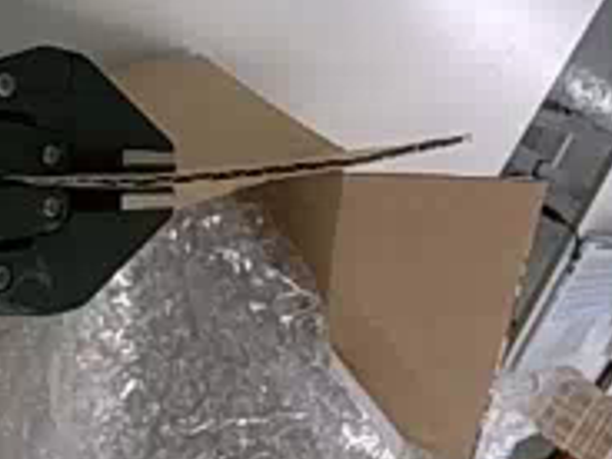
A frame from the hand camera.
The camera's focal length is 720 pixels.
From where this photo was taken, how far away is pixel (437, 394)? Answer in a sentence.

Pixel (437, 394) lies at roughly 31.4 centimeters from the camera.

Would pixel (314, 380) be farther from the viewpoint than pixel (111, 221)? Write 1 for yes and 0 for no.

1

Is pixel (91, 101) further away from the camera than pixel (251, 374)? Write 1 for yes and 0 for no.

0

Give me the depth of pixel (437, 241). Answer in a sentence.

The distance between the lens and pixel (437, 241) is 28.3 centimeters.

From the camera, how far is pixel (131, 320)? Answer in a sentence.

Pixel (131, 320) lies at roughly 25.2 centimeters from the camera.

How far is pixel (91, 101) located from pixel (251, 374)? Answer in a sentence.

Pixel (91, 101) and pixel (251, 374) are 12.2 centimeters apart.

